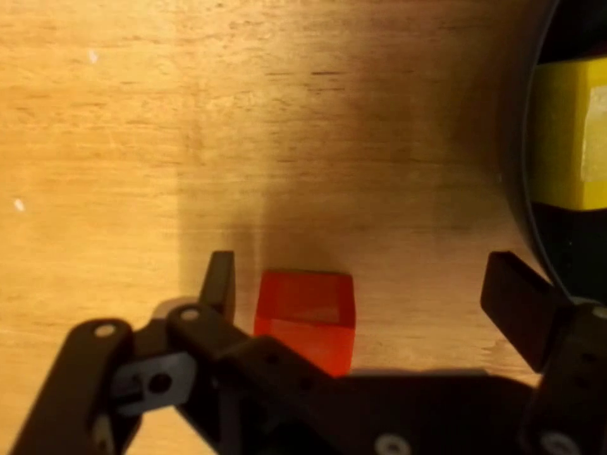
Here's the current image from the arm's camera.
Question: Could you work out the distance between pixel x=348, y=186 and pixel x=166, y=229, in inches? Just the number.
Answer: 3.2

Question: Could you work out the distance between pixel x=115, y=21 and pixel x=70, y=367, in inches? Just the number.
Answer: 5.6

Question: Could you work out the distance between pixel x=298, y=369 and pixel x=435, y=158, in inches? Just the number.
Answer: 5.2

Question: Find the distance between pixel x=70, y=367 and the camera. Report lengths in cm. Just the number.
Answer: 9.1

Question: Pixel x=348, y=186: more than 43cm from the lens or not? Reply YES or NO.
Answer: NO

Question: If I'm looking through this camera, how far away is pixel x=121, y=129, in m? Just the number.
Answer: 0.190

